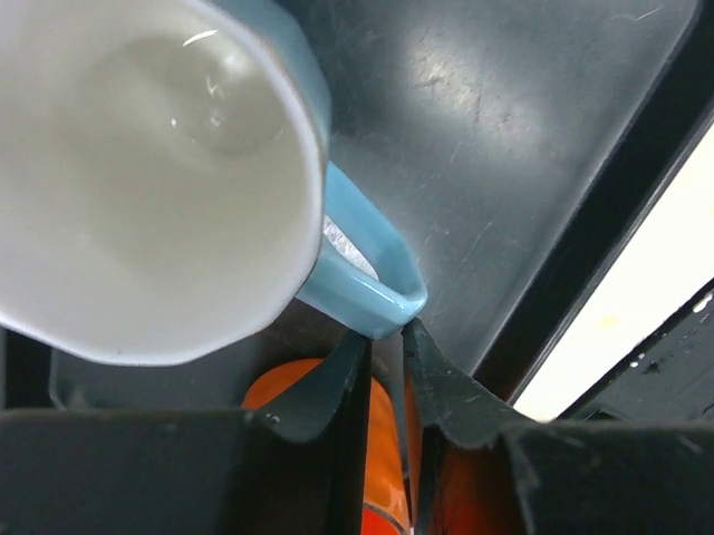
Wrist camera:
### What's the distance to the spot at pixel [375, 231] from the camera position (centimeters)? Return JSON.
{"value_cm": 15.2}

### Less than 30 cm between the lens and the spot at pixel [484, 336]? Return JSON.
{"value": true}

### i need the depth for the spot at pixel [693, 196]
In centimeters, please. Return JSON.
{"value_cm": 20.8}

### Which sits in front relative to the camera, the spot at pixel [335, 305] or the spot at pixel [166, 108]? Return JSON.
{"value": "spot at pixel [335, 305]"}

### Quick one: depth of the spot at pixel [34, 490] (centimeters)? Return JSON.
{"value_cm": 3.2}

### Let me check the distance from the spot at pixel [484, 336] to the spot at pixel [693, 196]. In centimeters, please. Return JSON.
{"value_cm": 11.7}

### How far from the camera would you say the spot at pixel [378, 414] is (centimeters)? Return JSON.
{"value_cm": 23.2}

